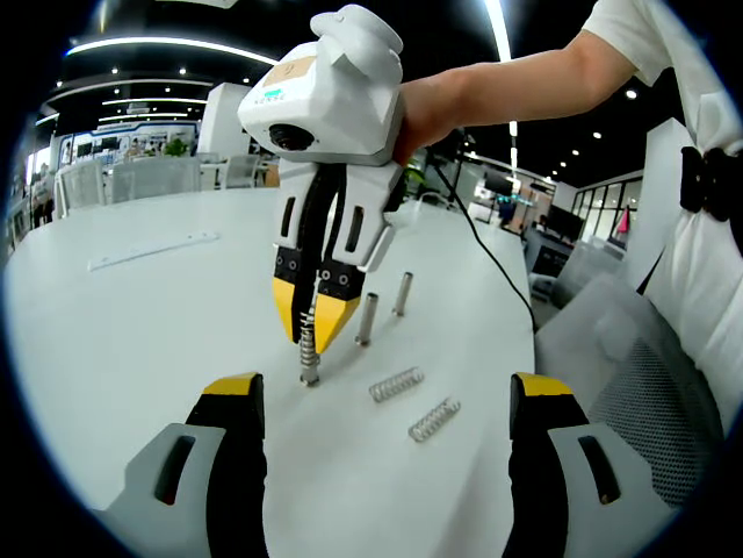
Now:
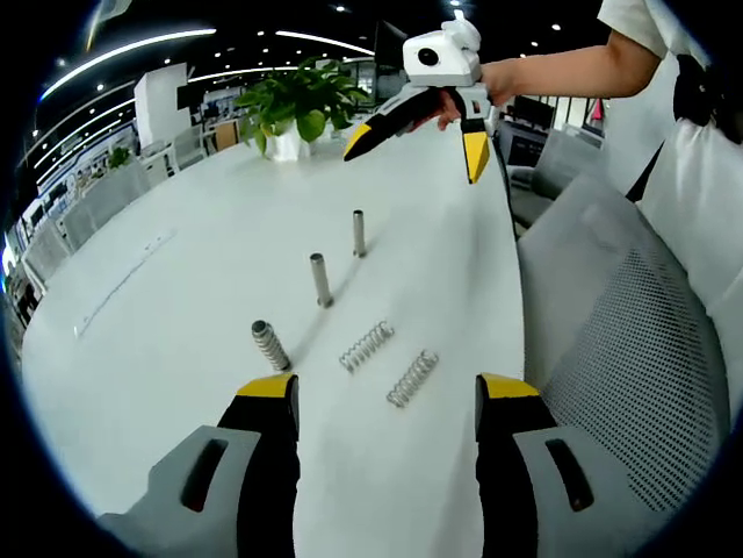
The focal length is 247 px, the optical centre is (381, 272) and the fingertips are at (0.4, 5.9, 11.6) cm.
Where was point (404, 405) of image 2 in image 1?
[423, 441]
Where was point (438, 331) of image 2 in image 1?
[460, 387]
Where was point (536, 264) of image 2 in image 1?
[551, 354]
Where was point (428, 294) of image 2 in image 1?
[455, 357]
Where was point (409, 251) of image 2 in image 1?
[442, 321]
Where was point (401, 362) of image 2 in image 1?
[425, 405]
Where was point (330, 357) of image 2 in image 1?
[360, 386]
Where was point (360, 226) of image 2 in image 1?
[407, 287]
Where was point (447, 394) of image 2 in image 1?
[461, 439]
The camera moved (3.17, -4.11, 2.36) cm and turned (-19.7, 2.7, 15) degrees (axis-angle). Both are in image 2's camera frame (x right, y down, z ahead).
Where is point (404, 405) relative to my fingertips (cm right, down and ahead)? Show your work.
Match in image 1: (423, 441)
Lens distortion: too large to triangulate
Estimated depth ≈ 16.5 cm
Right of the camera ≈ 1.7 cm
Down from the camera ≈ 10.0 cm
Offset = (right, down, depth) - fingertips = (1.7, 10.0, 16.5) - (0.4, 5.9, 11.6) = (1.3, 4.1, 4.9) cm
Would closing now pinch that exact spot? no
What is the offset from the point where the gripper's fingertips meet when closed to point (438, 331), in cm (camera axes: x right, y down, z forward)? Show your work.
Match in image 1: (460, 387)
Lens distortion: too large to triangulate
Estimated depth ≈ 21.7 cm
Right of the camera ≈ 5.2 cm
Down from the camera ≈ 5.4 cm
Offset = (right, down, depth) - fingertips = (5.2, 5.4, 21.7) - (0.4, 5.9, 11.6) = (4.8, -0.5, 10.1) cm
Would closing now pinch that exact spot? no
